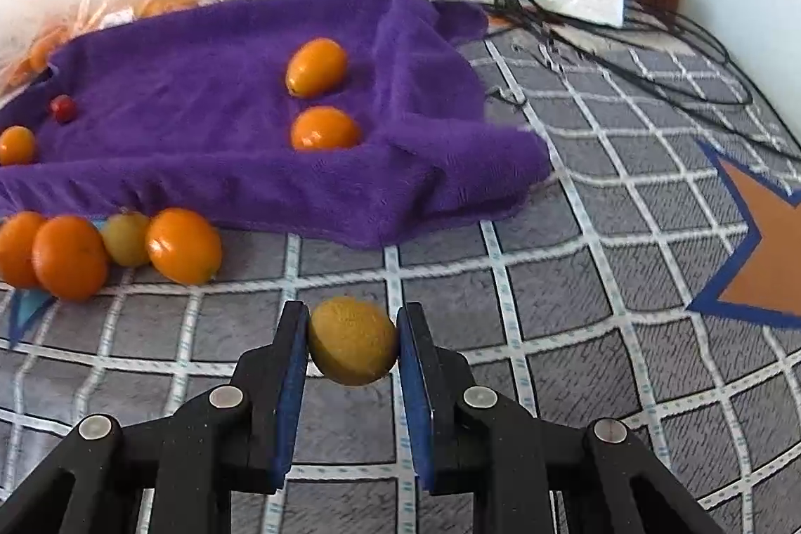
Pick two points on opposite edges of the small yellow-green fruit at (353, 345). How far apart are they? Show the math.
True size ~ 2.4 cm
Edge pixels: (353, 298), (353, 386)
Apparent size = 386 - 298 = 88 px
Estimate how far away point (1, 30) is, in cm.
36.8
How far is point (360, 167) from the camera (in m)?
0.17
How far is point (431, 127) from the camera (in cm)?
16.8
